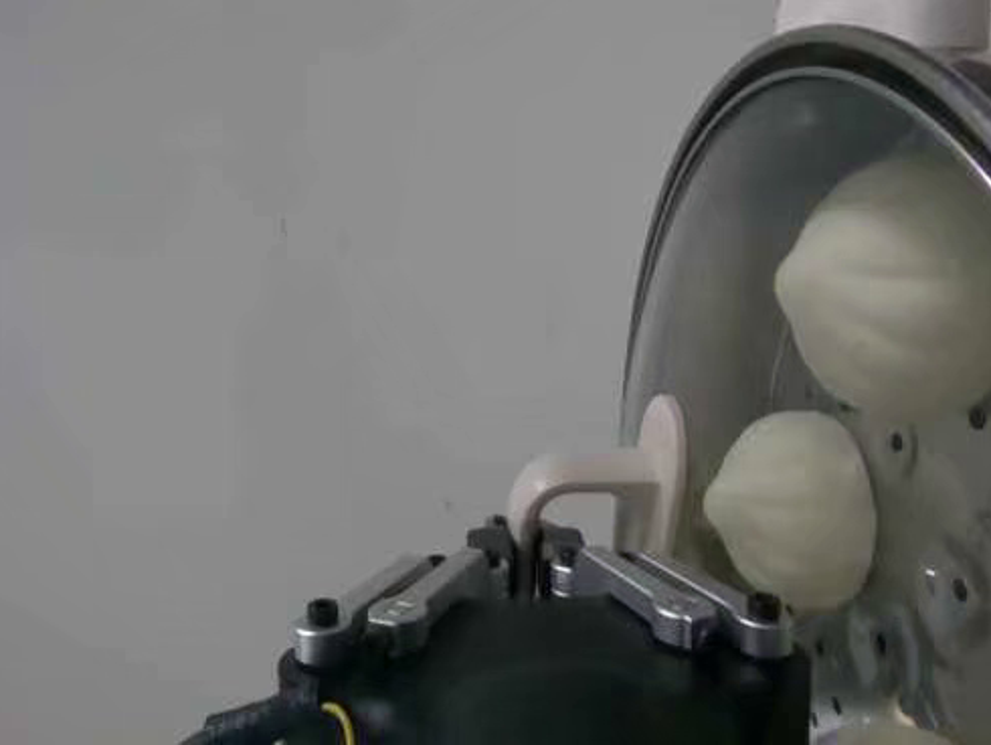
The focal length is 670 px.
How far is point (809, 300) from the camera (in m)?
0.186
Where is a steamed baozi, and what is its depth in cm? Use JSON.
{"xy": [789, 494], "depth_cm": 23.6}
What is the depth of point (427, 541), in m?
0.553
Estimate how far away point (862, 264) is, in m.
0.173
